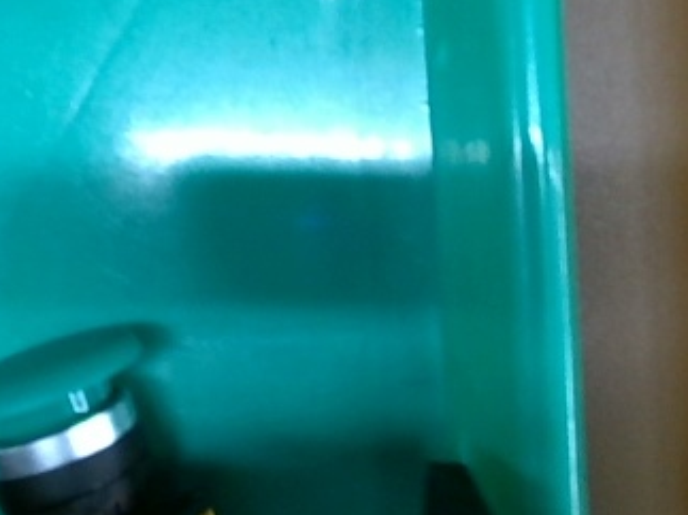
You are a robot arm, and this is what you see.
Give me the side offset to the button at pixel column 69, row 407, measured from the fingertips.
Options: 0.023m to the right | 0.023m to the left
0.023m to the left

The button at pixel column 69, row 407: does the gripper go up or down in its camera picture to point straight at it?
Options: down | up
up

